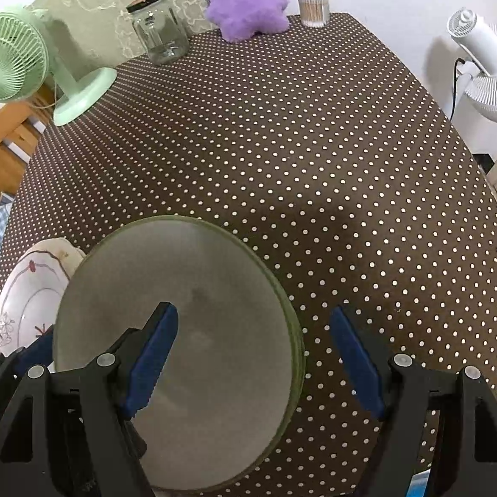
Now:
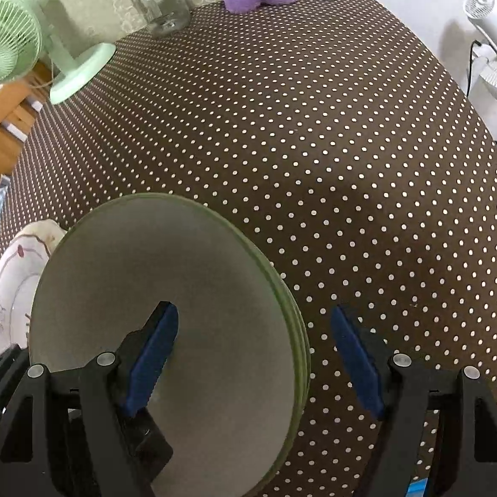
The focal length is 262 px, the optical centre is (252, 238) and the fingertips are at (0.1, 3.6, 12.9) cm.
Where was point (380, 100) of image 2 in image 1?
[365, 127]
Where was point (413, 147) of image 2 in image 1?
[395, 169]
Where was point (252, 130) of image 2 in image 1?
[248, 158]
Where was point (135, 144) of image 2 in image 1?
[141, 169]
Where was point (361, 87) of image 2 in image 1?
[347, 115]
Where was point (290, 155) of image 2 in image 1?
[284, 181]
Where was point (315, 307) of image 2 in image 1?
[308, 314]
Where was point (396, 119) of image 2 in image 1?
[379, 144]
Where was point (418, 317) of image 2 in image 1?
[402, 321]
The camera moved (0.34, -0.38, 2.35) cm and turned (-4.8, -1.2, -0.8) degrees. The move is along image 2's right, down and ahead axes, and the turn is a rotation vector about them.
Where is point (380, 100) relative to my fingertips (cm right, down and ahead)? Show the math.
Same point in image 1: (365, 127)
Lens distortion: too large to triangulate
Depth by eye ≈ 20.1 cm
Right of the camera ≈ 12.1 cm
Down from the camera ≈ -13.1 cm
Offset = (right, down, depth) − fingertips = (12.1, -13.1, 20.1) − (0.1, 3.6, 12.9) = (12.0, -16.7, 7.2) cm
Between the fingers? no
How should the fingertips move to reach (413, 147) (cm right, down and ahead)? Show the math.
Same point in image 1: (395, 169)
Lens distortion: too large to triangulate
Depth by eye ≈ 18.1 cm
Right of the camera ≈ 13.6 cm
Down from the camera ≈ -7.7 cm
Offset = (right, down, depth) − fingertips = (13.6, -7.7, 18.1) − (0.1, 3.6, 12.9) = (13.5, -11.3, 5.2) cm
Between the fingers? no
